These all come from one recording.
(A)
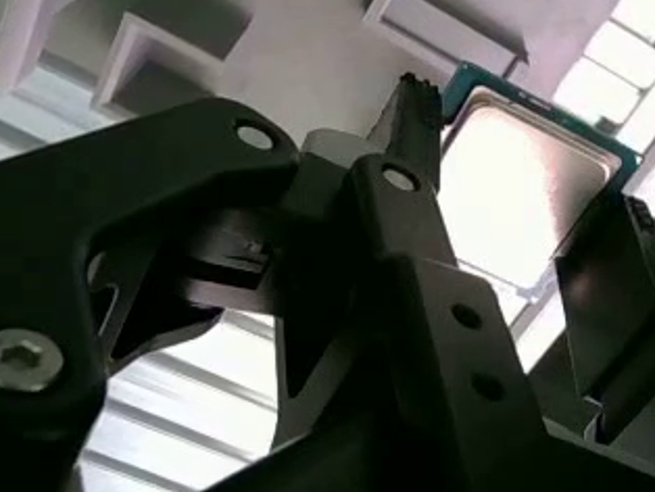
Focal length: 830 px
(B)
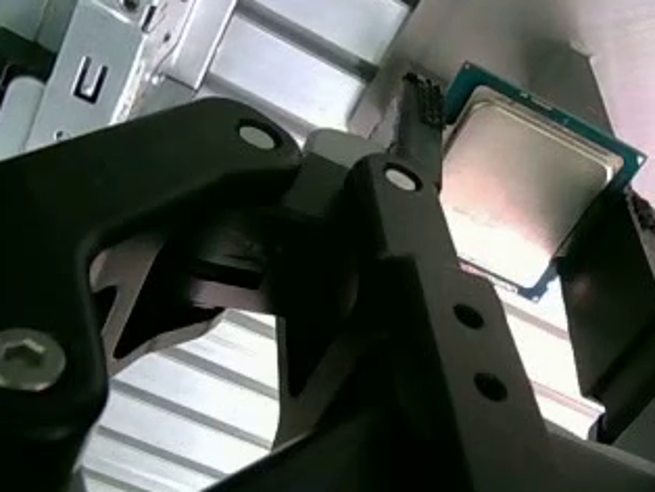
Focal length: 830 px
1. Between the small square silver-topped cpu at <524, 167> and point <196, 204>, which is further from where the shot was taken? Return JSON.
{"answer": "small square silver-topped cpu at <524, 167>"}
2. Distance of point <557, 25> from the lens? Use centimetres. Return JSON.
{"answer_cm": 34.0}
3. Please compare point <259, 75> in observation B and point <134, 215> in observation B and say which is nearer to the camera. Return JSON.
{"answer": "point <134, 215> in observation B"}
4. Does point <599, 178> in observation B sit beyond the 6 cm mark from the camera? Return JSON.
{"answer": true}
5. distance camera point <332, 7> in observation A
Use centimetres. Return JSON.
{"answer_cm": 29.3}
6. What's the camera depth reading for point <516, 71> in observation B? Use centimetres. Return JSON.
{"answer_cm": 35.4}
